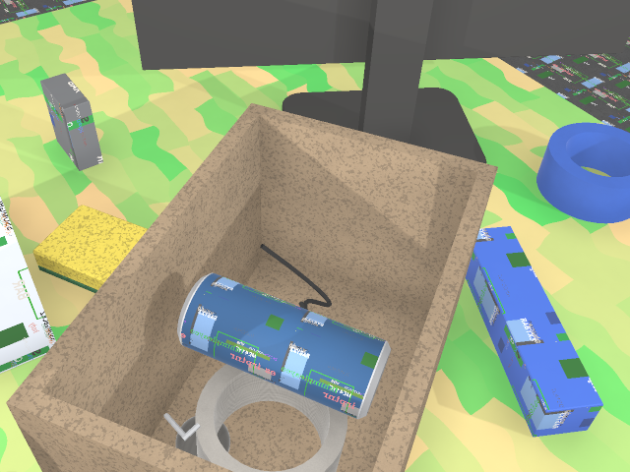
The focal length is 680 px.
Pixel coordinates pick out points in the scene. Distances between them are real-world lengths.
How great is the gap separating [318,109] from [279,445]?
0.439 metres

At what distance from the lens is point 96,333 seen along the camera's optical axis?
1.294ft

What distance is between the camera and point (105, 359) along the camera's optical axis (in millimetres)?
414

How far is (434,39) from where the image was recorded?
72.2 cm

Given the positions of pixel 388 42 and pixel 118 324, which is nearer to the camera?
pixel 118 324

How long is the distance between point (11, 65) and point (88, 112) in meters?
0.264

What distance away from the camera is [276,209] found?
0.605 meters

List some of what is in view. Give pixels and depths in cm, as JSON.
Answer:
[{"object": "can", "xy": [283, 344], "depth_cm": 42.4}, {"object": "monitor", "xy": [383, 49], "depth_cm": 69.2}, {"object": "box", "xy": [72, 121], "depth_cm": 69.9}]

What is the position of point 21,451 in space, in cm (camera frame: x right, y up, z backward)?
(-22.2, -16.4, -51.0)

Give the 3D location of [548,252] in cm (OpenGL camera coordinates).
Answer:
(23.2, -1.6, -68.4)

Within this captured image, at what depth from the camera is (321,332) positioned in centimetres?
42.8

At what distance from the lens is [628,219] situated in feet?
2.370

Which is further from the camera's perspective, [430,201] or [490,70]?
[490,70]

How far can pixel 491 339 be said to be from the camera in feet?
1.977

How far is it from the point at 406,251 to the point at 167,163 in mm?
314

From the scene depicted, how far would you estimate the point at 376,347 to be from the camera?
42.6cm

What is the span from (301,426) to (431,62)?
57.9 centimetres
